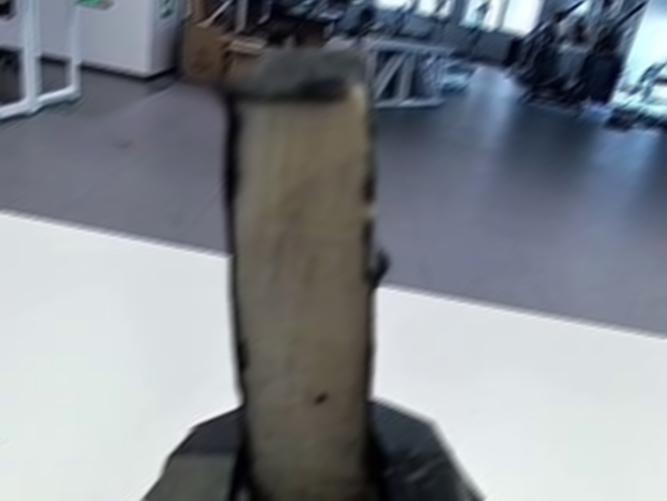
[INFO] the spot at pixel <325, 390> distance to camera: 0.062 m
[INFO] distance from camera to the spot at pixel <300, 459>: 0.062 m
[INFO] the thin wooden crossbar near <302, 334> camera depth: 0.061 m
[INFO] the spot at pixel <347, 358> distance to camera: 0.062 m
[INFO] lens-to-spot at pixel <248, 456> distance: 0.067 m
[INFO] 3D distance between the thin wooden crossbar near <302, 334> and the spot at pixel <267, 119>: 0.019 m
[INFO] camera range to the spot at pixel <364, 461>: 0.065 m
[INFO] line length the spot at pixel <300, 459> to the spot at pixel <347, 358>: 0.011 m
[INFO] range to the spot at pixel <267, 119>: 0.061 m
